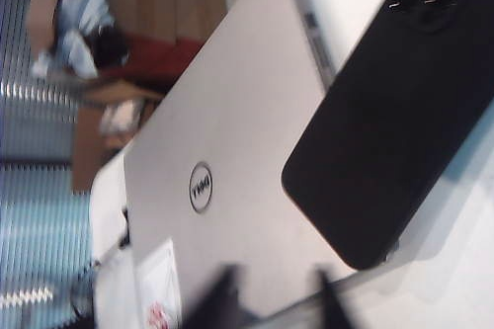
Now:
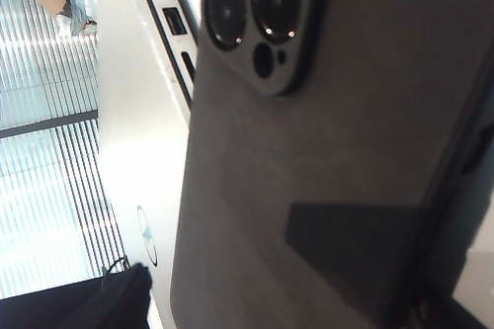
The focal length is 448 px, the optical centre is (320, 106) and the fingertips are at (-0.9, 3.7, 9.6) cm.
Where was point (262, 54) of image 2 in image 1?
[426, 15]
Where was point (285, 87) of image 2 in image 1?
[439, 27]
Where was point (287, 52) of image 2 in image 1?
[445, 13]
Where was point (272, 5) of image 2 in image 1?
out of view
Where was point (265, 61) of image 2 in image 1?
[427, 18]
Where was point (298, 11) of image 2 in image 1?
out of view
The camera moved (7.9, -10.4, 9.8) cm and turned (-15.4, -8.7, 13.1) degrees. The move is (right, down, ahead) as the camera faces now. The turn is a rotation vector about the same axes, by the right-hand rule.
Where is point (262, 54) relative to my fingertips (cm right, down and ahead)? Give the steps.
Match in image 1: (426, 15)
Lens distortion: small
Corrected for the turn = (426, 15) rotated by (15.4, 8.7, -13.1) degrees = (474, -164)
Shift in y = -164 - 54 = -218 px
Pixels from centre = -164 - 106 = -270 px
Depth = (focal length × move down - pixels from centre × move ahead) / shift = (448 × (-10.4) - (-270) × 9.8) / (-218) = (-4659.2 - (-2646)) / (-218) = -2013.2 / (-218) = 9.2 cm
Right of the camera = (x - centre x) × depth / focal length = (262 - 320) × 9.2 / 448 = -1.2 cm
Down from the camera = (y - centre y) × depth / focal length = (54 - 106) × 9.2 / 448 = -1.1 cm
From the fingertips = (right, down, depth) - fingertips = (-1.2, -1.1, 9.2) - (-0.9, 3.7, 9.6) = (-0.3, -4.8, -0.4) cm
If I closed now, would that point be between the fingertips? no
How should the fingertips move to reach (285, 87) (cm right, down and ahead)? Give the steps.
Match in image 1: (439, 27)
Lens distortion: small
Corrected for the turn = (439, 27) rotated by (15.4, 8.7, -13.1) degrees = (492, -153)
Shift in y = -153 - 87 = -240 px
Pixels from centre = -153 - 106 = -259 px
Depth = (focal length × move down - pixels from centre × move ahead) / shift = (448 × (-10.4) - (-259) × 9.8) / (-240) = (-4659.2 - (-2538.2)) / (-240) = -2121 / (-240) = 8.8 cm
Right of the camera = (x - centre x) × depth / focal length = (285 - 320) × 8.8 / 448 = -0.7 cm
Down from the camera = (y - centre y) × depth / focal length = (87 - 106) × 8.8 / 448 = -0.4 cm
From the fingertips = (right, down, depth) - fingertips = (-0.7, -0.4, 8.8) - (-0.9, 3.7, 9.6) = (0.2, -4.1, -0.8) cm
If I closed now, would that point be between the fingertips? no
